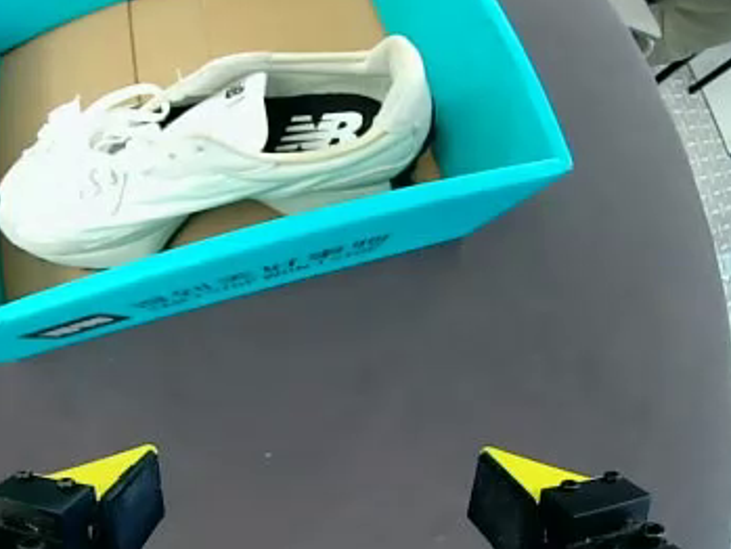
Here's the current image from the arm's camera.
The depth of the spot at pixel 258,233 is 16.2 cm.
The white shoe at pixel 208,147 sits 18.8 cm from the camera.
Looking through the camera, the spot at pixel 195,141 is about 18.7 cm away.
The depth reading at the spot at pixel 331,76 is 24.4 cm.
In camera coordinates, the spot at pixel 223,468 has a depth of 27.6 cm.
